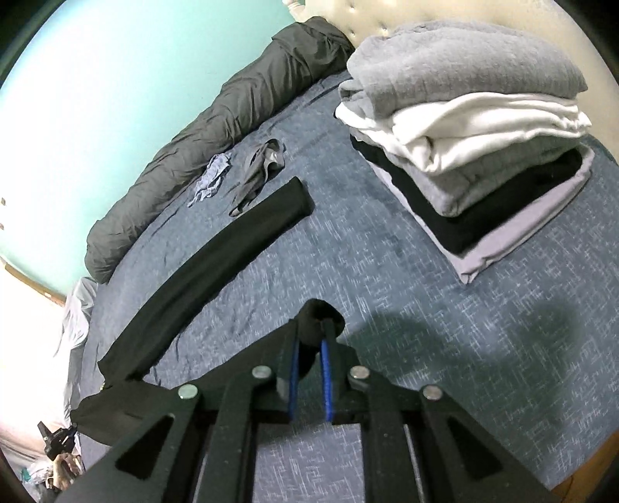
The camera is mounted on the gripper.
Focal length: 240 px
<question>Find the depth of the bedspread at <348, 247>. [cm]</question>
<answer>Estimated at 32 centimeters.</answer>
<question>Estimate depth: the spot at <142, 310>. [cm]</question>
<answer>It's roughly 55 centimeters from the lens.</answer>
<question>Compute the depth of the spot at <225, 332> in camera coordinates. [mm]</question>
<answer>Depth: 388 millimeters.</answer>
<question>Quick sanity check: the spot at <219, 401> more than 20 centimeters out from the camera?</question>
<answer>no</answer>
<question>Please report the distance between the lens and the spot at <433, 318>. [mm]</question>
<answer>It's about 212 millimeters away.</answer>
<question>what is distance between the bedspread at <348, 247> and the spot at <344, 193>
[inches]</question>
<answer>They're about 4 inches apart.</answer>
